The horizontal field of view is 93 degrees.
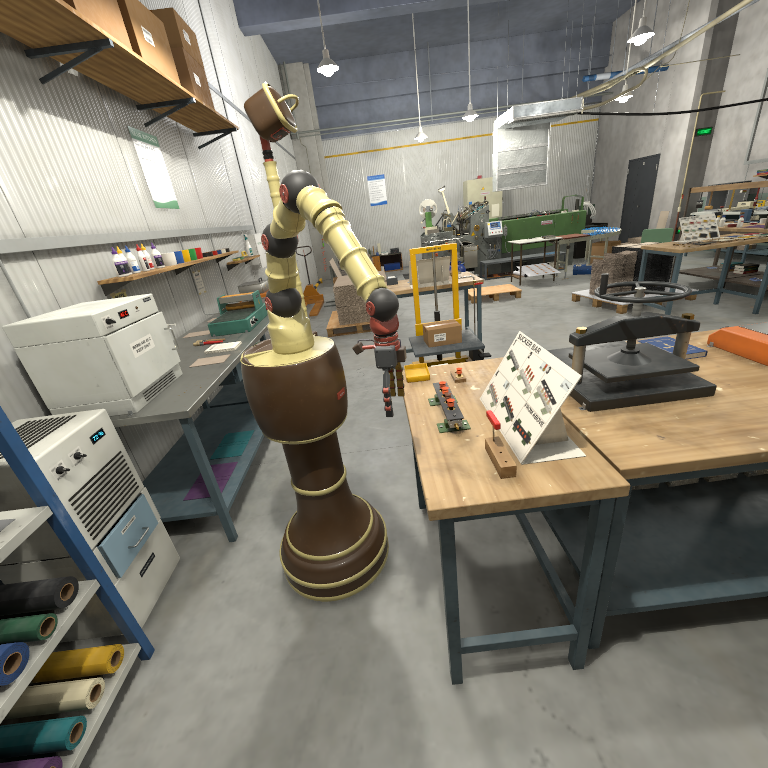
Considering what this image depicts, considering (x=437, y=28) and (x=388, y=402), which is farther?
(x=437, y=28)

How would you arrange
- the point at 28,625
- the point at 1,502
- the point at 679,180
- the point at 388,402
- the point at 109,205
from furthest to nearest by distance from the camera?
the point at 679,180
the point at 109,205
the point at 1,502
the point at 28,625
the point at 388,402

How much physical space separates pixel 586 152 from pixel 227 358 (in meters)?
12.513

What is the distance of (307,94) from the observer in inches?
369.70

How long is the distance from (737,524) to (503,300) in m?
5.216

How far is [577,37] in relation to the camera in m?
9.336

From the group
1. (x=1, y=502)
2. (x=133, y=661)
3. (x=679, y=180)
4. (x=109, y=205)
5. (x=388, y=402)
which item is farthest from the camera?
(x=679, y=180)

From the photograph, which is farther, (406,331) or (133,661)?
(406,331)

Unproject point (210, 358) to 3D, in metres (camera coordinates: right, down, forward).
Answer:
(-1.131, -0.166, 2.379)

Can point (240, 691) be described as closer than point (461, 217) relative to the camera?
Yes

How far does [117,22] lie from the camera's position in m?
2.061

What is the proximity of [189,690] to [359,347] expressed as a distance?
152.2cm

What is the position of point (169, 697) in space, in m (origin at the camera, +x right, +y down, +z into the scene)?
(-0.822, 1.201, 1.398)

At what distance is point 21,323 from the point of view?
1.543 meters

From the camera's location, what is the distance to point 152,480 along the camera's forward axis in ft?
7.761

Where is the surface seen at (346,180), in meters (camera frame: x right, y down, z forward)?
(-1.085, -5.886, 10.556)

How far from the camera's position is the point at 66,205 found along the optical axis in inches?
82.51

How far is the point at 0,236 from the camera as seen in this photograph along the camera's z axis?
5.561 feet

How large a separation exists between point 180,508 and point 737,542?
8.736 feet

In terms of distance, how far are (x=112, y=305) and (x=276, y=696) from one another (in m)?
1.798

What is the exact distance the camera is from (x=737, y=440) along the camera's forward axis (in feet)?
3.441

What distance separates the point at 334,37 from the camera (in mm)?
8150

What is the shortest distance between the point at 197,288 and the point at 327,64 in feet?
12.075
